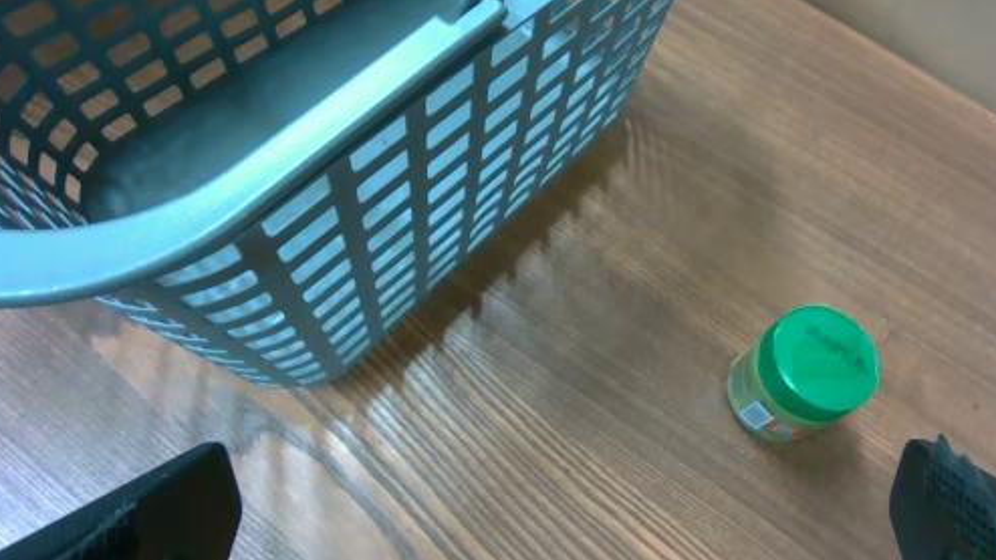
Question: If the robot shifts sideways to the camera's left, does it go toward or away from the jar?
Answer: Away from.

Question: To tow the grey basket located at (x=269, y=77) further from the centre of the photo, which side of it should the rope be tied to, right or left?
Answer: Left.

